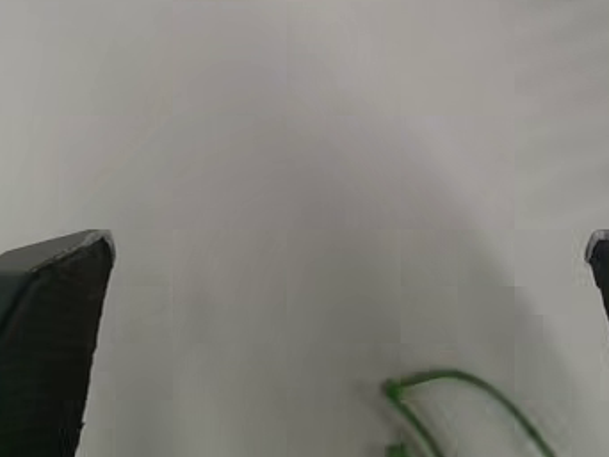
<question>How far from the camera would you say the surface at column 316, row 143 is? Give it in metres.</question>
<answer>0.179m.</answer>
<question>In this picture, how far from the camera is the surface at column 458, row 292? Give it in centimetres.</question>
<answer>17.0cm.</answer>
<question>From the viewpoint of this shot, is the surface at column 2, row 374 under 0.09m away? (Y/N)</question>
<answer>Y.</answer>
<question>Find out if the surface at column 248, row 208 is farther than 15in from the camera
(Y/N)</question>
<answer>N.</answer>
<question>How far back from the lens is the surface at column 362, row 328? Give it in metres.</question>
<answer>0.160m.</answer>
